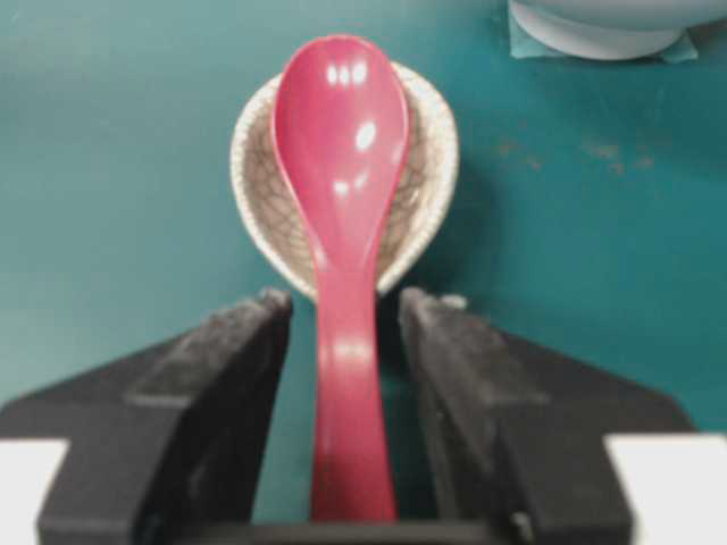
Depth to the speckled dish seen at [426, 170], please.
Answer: 210 mm
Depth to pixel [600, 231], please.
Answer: 222 mm
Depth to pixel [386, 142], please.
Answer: 206 mm
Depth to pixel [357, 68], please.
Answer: 218 mm
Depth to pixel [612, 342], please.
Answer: 199 mm
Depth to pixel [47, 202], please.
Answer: 233 mm
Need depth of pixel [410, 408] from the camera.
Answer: 190 mm
